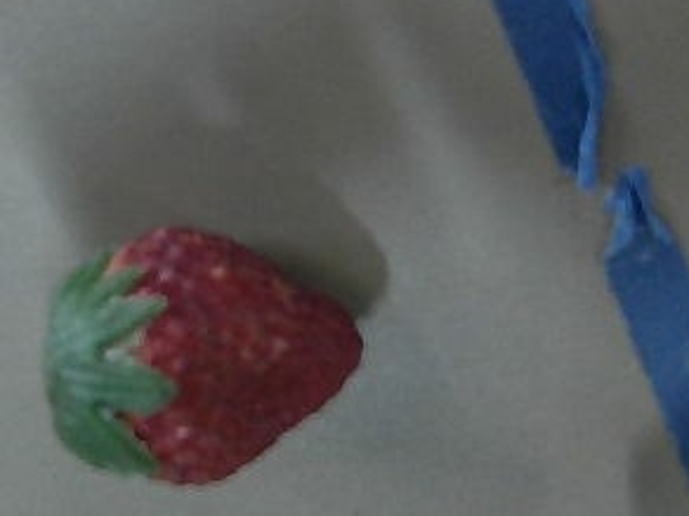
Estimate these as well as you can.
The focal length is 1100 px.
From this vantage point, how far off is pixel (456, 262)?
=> 14.6 centimetres.
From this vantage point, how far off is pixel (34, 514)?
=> 17.8 centimetres.
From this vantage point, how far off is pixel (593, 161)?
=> 13.6 centimetres.
